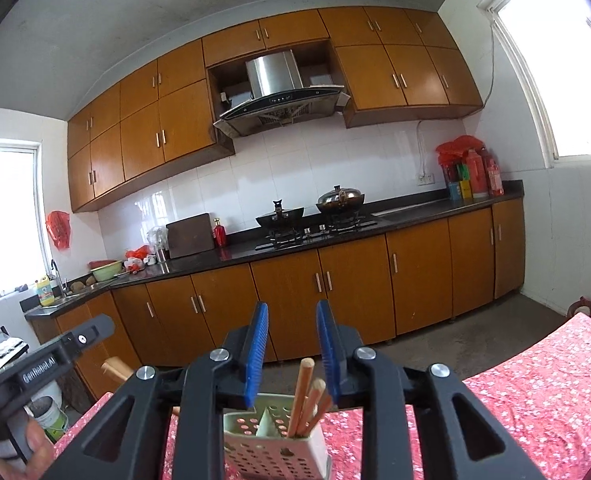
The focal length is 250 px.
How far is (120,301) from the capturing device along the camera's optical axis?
1.46m

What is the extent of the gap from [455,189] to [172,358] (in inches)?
98.15

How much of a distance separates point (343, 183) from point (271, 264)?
89.6 centimetres

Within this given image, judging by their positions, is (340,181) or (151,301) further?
(340,181)

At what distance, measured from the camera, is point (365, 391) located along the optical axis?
6.4cm

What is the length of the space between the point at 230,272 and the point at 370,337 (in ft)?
3.08

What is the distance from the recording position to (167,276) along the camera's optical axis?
139.9 centimetres

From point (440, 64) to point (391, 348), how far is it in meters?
2.11

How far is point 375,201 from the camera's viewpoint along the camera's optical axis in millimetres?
1832

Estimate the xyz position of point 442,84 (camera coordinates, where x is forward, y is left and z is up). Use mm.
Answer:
(1316, -1091, 1161)

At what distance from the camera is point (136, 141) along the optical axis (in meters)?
1.49

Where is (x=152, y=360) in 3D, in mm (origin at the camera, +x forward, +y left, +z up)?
(1530, 1123, -940)

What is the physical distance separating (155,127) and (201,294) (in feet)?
4.13

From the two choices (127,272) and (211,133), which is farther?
(127,272)

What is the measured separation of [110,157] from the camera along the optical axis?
1.52 m

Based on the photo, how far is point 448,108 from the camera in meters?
1.40

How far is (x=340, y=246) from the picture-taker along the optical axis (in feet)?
4.34

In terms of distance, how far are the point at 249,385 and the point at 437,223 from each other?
4.836 feet

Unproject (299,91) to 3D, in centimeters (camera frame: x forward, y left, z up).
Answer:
(131.2, -2.6, 90.9)

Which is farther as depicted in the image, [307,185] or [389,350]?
[307,185]

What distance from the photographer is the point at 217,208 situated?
1910mm
